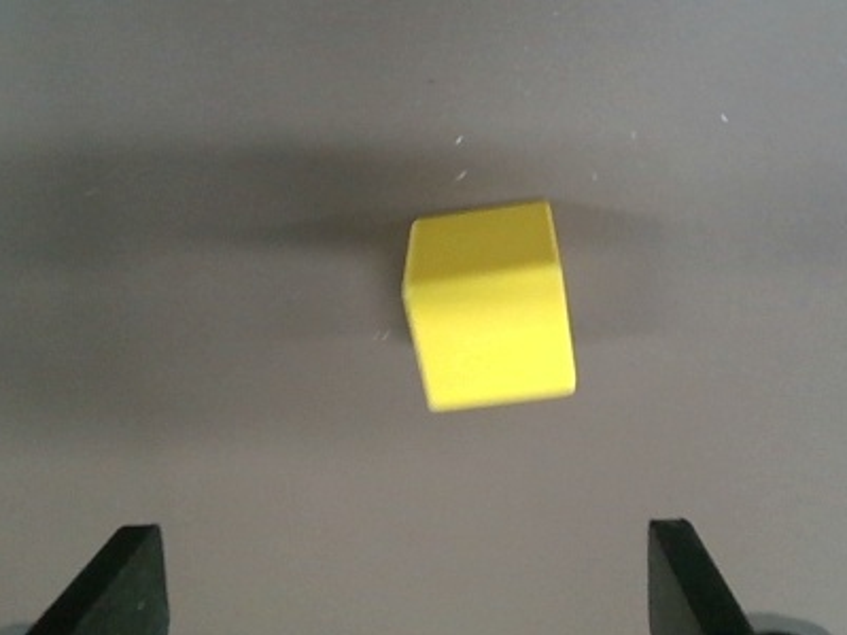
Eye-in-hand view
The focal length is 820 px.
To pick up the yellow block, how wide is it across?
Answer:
5.1 centimetres
